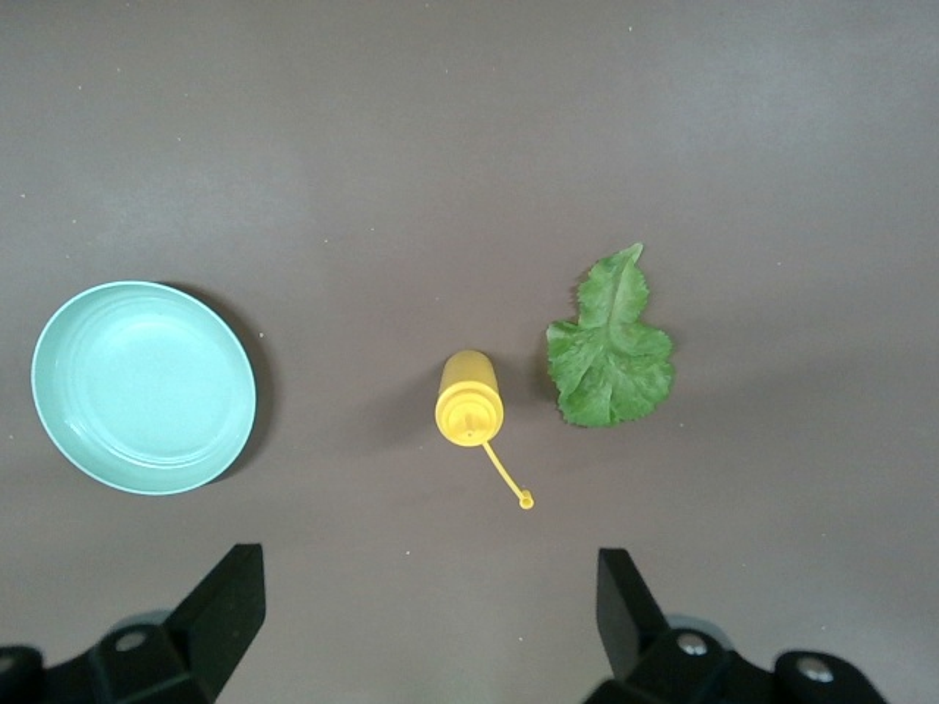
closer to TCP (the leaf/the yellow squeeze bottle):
The yellow squeeze bottle.
